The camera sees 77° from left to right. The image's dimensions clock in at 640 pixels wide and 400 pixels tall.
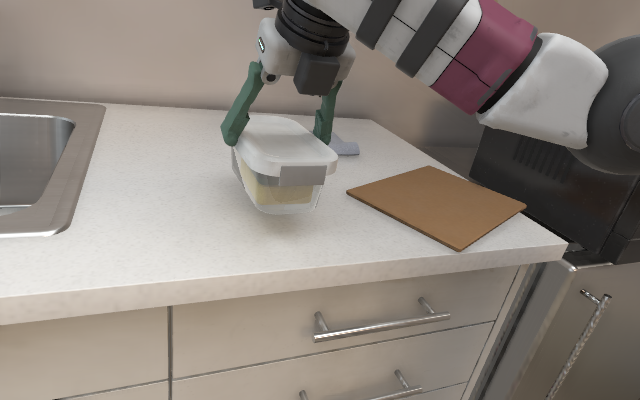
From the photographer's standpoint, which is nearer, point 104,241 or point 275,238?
point 104,241

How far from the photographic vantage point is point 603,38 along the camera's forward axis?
4.121 feet

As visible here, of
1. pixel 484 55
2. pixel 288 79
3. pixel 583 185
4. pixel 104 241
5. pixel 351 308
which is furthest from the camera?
pixel 288 79

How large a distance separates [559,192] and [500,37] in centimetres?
58.3

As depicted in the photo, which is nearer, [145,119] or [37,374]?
[37,374]

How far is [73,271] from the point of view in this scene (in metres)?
0.361

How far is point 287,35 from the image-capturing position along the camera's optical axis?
348 millimetres

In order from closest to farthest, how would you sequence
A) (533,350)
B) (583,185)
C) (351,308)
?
1. (351,308)
2. (583,185)
3. (533,350)

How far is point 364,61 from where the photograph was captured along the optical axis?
100.8cm

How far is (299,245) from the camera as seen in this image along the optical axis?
1.505 feet

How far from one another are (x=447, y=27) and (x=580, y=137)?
0.345ft

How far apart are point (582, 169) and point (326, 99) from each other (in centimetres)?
50.1

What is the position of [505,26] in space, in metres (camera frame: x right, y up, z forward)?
(0.111, 0.104, 0.240)

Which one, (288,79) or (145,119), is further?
(288,79)

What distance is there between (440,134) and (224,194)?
0.837 meters

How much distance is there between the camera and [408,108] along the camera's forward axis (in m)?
1.117

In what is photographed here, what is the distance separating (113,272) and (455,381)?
24.20 inches

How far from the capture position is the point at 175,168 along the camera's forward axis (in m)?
0.597

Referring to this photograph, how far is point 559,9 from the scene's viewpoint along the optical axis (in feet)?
3.764

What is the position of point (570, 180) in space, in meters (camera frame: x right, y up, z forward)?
(0.434, 0.034, 0.697)

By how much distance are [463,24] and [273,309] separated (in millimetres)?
370

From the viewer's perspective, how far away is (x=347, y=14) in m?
0.264

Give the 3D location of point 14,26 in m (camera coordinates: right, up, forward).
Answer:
(-0.559, 0.317, 0.735)
